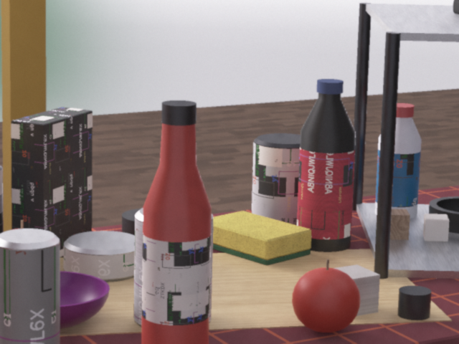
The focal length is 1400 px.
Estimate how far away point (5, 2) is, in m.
3.284
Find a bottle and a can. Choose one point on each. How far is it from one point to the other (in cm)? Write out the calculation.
Bottle: at (327, 170), depth ≈ 158.3 cm
Can: at (276, 176), depth ≈ 166.3 cm
Offset in the image plane ≈ 5.5 cm
Depth offset = 166.3 − 158.3 = 8.0 cm
Distance = √(offset in the image plane² + depth offset²) = √(5.5² + 8.0²) = 9.7 cm
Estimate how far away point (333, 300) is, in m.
1.300
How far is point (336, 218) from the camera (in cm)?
159.7
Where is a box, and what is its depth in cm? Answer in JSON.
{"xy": [53, 172], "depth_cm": 152.1}
